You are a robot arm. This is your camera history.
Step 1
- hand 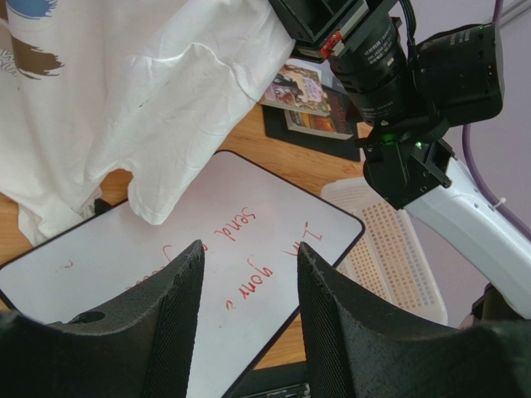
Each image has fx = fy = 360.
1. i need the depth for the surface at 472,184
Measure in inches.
14.2 inches.
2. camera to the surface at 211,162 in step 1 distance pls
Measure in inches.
About 25.0 inches.
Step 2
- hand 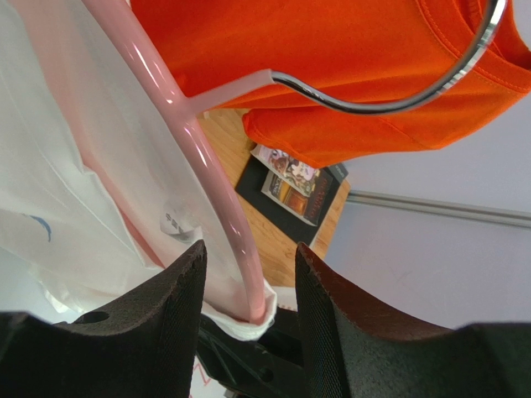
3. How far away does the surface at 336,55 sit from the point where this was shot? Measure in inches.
It's about 12.1 inches away.
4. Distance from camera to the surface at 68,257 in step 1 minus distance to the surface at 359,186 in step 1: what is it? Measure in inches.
My estimate is -13.5 inches.
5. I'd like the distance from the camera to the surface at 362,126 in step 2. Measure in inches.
Estimated at 14.7 inches.
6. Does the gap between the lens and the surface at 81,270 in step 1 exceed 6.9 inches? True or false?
true
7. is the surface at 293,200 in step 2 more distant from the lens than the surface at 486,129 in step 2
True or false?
true
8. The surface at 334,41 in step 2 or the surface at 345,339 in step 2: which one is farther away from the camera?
The surface at 334,41 in step 2 lies farther out.
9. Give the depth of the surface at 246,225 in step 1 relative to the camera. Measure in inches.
20.5 inches from the camera.
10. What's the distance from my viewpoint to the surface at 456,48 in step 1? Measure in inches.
It's 10.9 inches away.
